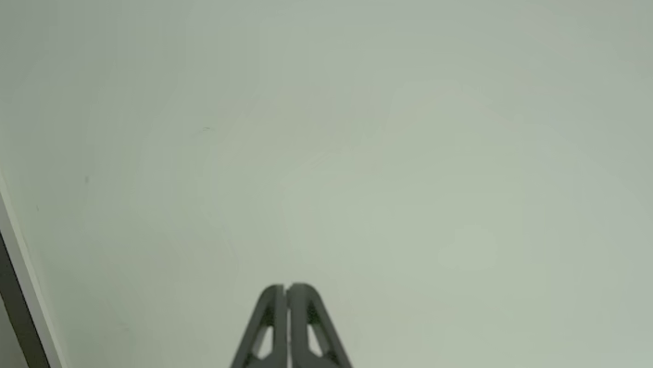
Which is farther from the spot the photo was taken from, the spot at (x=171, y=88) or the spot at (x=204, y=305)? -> The spot at (x=204, y=305).
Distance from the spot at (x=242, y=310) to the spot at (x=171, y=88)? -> 37.6 centimeters.
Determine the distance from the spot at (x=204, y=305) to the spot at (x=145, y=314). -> 10.9 centimeters.
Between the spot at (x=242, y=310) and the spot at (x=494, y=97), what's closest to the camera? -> The spot at (x=494, y=97).
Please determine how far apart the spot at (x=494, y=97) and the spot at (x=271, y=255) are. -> 38.5 centimeters.
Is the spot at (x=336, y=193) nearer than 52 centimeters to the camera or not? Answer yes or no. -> No.
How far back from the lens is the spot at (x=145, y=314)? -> 74.4 centimeters.
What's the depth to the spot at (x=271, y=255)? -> 71.5 centimeters.
